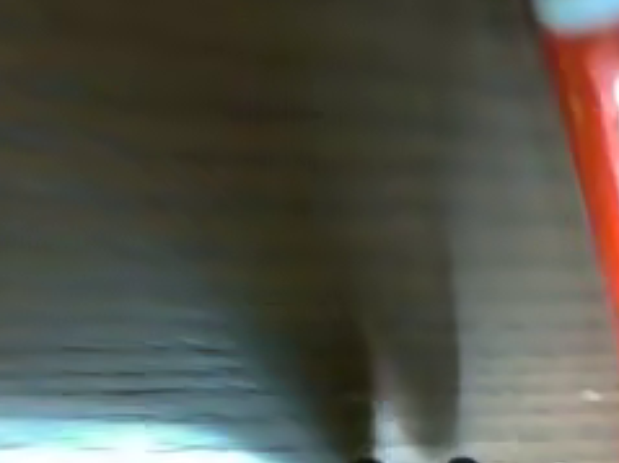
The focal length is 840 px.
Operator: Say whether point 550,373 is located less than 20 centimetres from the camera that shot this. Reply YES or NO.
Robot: YES
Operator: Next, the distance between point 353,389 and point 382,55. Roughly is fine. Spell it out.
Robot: four centimetres
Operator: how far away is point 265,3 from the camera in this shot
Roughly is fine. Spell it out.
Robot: seven centimetres
